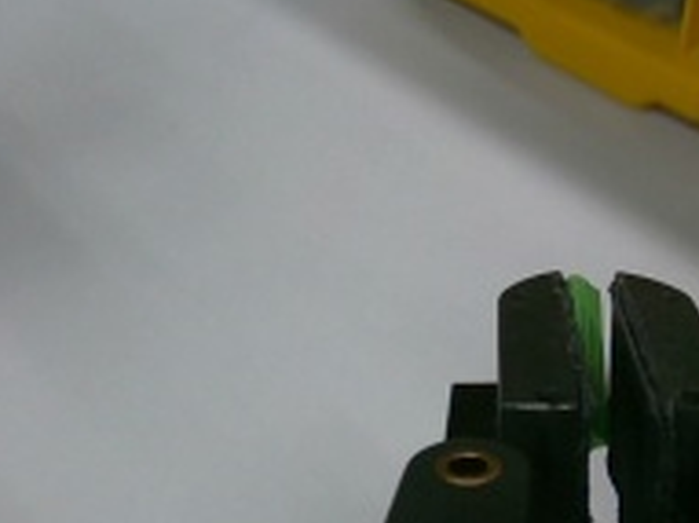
**Would you say the spot at pixel column 236, row 477 sits under 40 cm away from the camera? (yes/no)**
Yes.

**Would you say the spot at pixel column 239, row 480 sits under 50 cm away from the camera? (yes/no)**
Yes.

**Would you say the spot at pixel column 247, row 199 sits under 11 cm away from the camera? (yes/no)**
No.

**Would you say the spot at pixel column 338, row 34 sits under 14 cm away from the camera? (yes/no)**
No.

**Would you say the spot at pixel column 477, row 64 sits under 20 cm away from the camera? (yes/no)**
No.

**Would you say the spot at pixel column 279, row 305 sits under 50 cm away from the camera? (yes/no)**
Yes.

